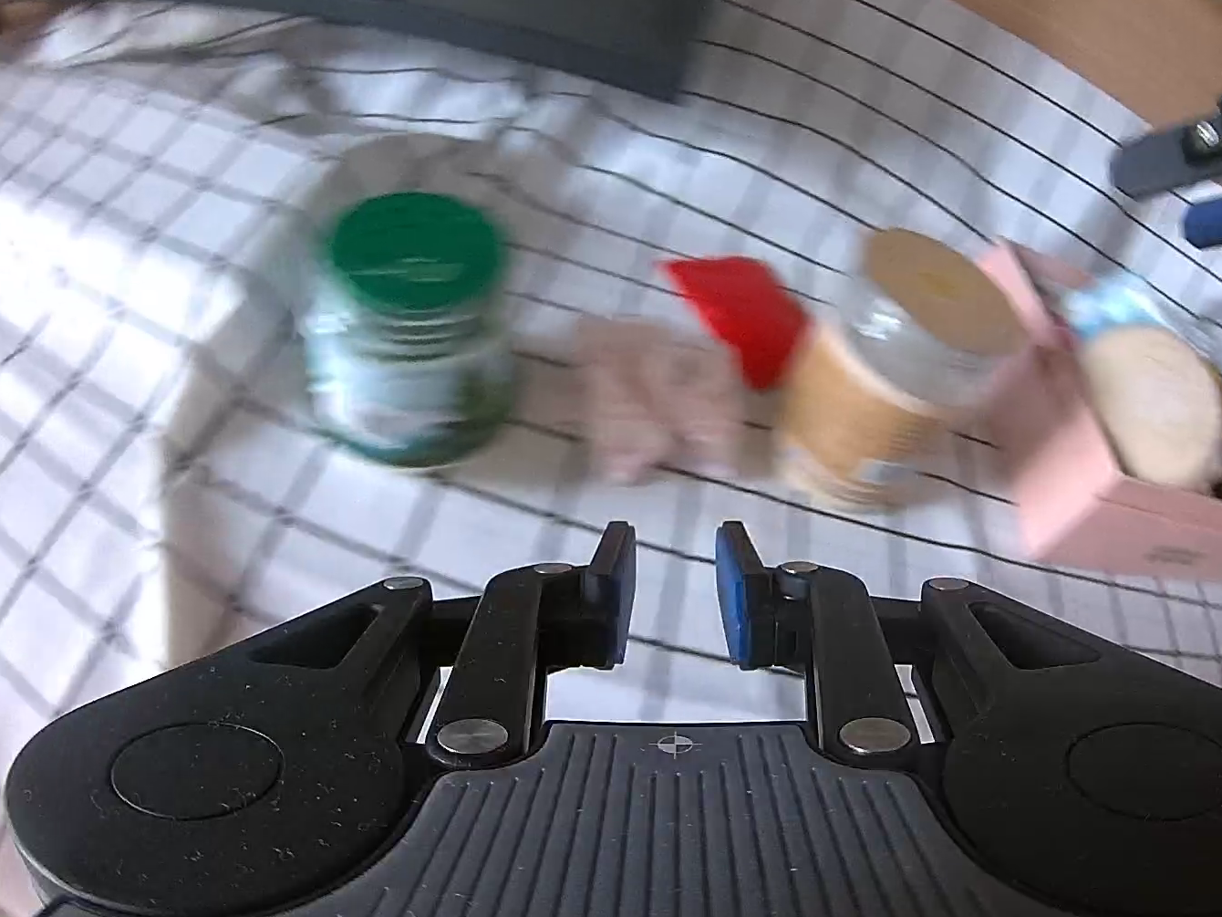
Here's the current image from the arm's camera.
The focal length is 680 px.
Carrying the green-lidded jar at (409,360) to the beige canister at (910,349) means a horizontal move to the right in the frame.
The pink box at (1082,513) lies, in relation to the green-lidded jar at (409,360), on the right side of it in the image.
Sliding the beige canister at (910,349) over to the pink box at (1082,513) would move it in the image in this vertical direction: down.
